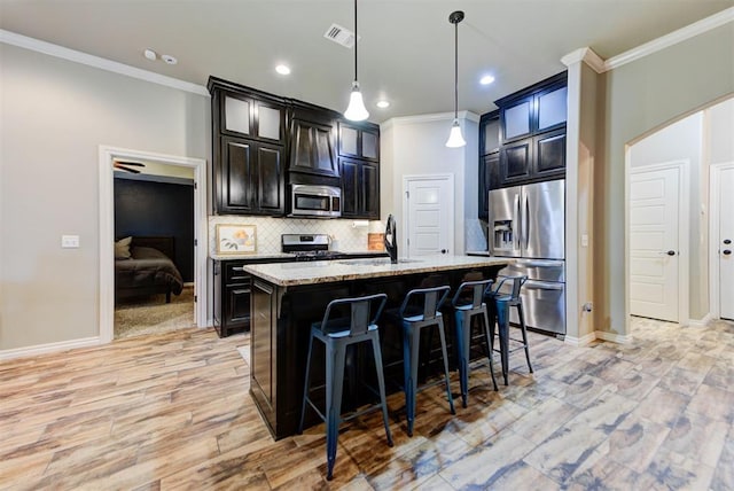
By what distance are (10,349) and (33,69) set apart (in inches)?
108

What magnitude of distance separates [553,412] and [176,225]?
8.17 meters

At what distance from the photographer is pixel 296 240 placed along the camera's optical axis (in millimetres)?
4586

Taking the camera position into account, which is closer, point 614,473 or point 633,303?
point 614,473

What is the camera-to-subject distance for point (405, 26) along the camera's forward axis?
9.19ft

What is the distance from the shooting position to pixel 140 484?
1.49 meters

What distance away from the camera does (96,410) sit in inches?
83.5

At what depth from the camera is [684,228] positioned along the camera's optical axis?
400 centimetres

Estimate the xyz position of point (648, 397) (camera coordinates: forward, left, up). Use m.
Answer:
(2.28, -2.10, -1.13)

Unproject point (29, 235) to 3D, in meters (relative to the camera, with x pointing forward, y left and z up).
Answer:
(2.99, 3.30, 0.10)

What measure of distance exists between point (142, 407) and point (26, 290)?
6.81ft

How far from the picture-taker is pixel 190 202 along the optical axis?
7.66 m

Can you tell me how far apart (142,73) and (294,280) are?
3605 mm

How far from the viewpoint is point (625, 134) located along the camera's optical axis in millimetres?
3295

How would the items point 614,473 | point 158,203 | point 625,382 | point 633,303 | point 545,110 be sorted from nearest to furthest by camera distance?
1. point 614,473
2. point 625,382
3. point 545,110
4. point 633,303
5. point 158,203

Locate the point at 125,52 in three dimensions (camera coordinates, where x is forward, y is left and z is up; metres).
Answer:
(3.16, 2.49, 1.99)

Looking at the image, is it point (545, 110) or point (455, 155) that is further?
point (455, 155)

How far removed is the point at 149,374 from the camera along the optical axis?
2.66 meters

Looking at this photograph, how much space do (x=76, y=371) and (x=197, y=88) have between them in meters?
3.29

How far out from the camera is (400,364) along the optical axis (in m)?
2.38

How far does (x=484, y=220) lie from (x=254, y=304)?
395 centimetres

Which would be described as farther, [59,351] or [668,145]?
[668,145]

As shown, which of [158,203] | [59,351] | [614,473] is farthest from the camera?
[158,203]
